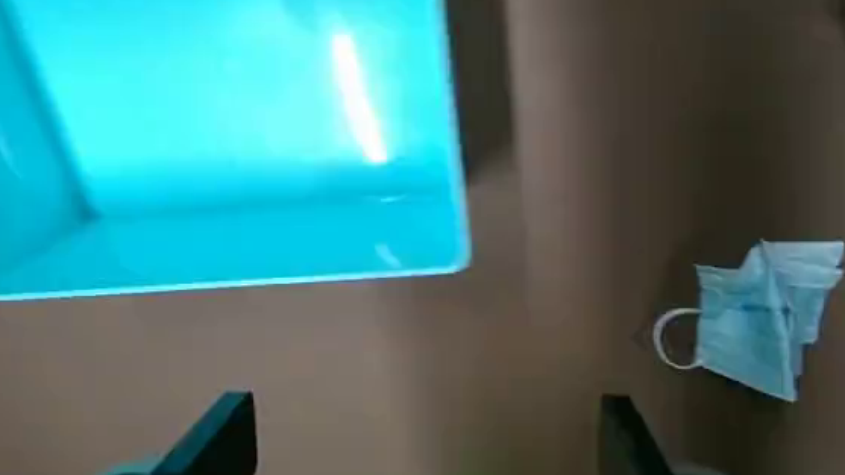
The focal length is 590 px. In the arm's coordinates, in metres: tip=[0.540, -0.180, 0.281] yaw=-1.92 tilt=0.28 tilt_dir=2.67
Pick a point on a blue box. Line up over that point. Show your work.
Blue box: pixel (214, 91)
Spot straight below the gripper: (464, 175)
Gap right in the picture ≈ -0.181 m
Gap up in the picture ≈ 0.026 m
Picture right, in the arm's axes = (cos(yaw), sin(yaw)) = (cos(-1.92), sin(-1.92)) = (-0.342, -0.940)
Picture up, in the arm's axes = (-sin(yaw), cos(yaw)) = (0.940, -0.342)
Move = gap right × picture right + gap up × picture up = -0.181 × (-0.342, -0.940) + 0.026 × (0.940, -0.342) = (0.086, 0.161) m
Goal = tip + move = (0.540, -0.180) + (0.086, 0.161) = (0.626, -0.019) m
Length of the move = √(0.086² + 0.161²) = 0.183 m
Lined up already (within 0.02 m)? 0.183 ≥ 0.02, so no
